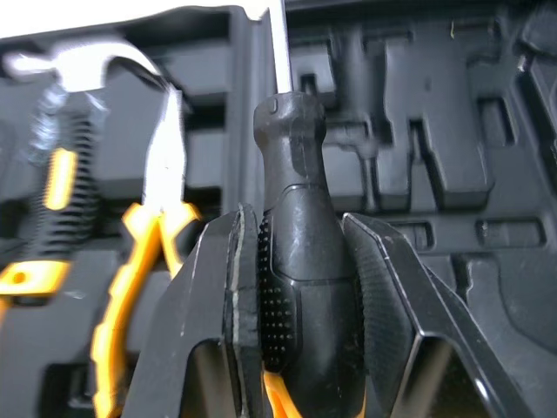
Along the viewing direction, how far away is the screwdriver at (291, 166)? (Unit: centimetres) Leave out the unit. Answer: 9.0
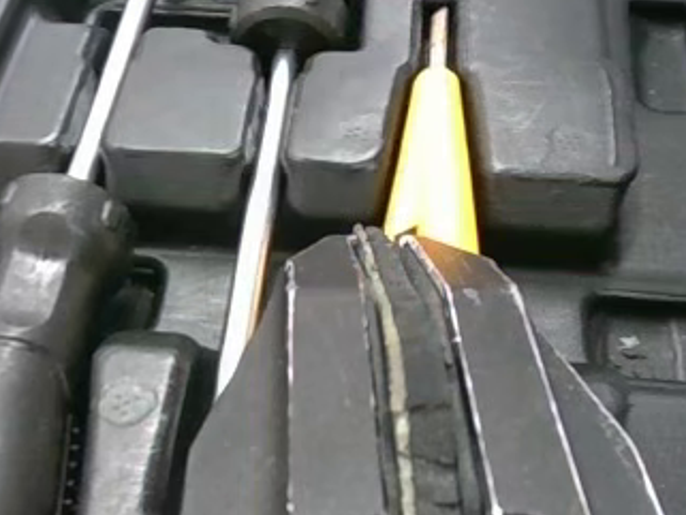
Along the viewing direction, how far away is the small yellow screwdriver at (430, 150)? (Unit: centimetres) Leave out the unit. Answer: 11.7
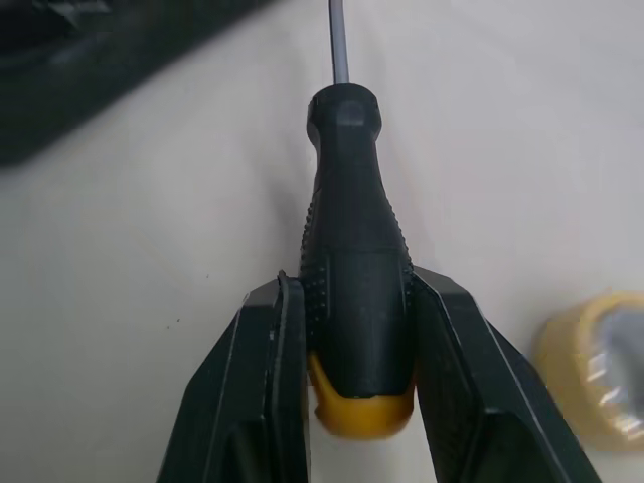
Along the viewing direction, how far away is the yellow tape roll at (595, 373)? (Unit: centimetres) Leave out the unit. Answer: 10.9
